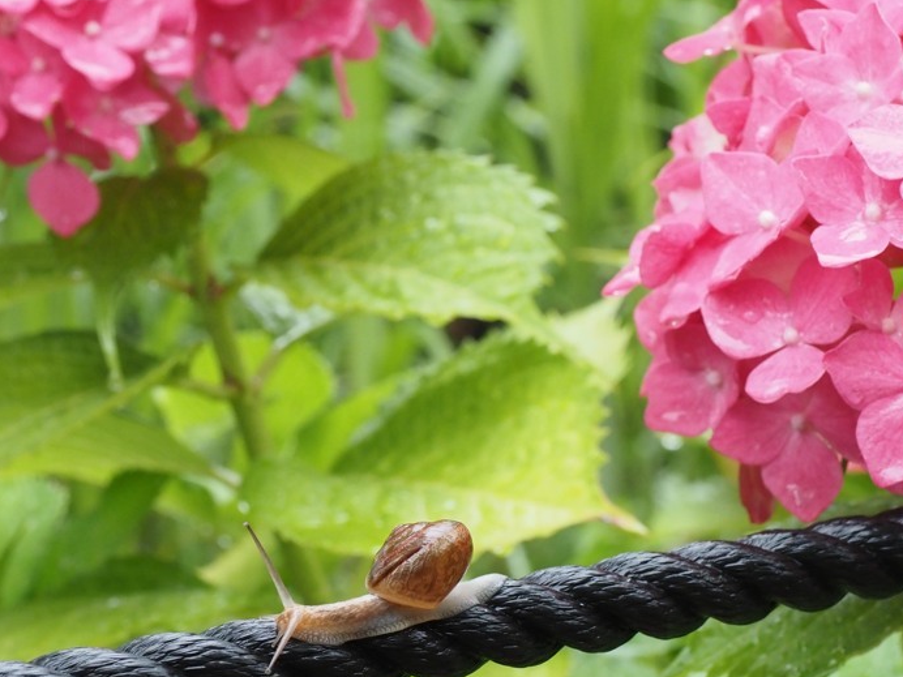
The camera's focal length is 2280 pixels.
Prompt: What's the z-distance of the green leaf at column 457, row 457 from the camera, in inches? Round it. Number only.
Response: 21

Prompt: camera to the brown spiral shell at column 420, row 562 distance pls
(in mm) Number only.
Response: 373

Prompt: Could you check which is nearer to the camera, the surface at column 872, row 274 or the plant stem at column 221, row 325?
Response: surface at column 872, row 274

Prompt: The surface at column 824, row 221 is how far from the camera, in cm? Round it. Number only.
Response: 41

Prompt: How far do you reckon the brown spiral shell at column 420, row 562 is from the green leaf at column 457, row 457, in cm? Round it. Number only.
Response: 17

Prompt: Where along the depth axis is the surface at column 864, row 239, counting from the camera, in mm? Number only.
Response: 399

